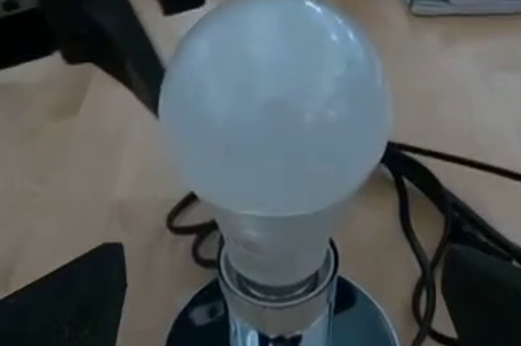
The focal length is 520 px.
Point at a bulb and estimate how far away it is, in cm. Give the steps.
Pixel: (274, 98)
Edges: (216, 216), (330, 8)
Size in the image = sqrt((330 - 216)**2 + (216 - 8)**2) = 237 px
True size ~ 5.5 cm
Distance from the camera = focal length * true size / size in the image = 520 * 5.5 / 237 = 12.1 cm
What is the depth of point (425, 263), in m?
0.26
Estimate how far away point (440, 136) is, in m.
0.34
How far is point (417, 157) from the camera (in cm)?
32.5
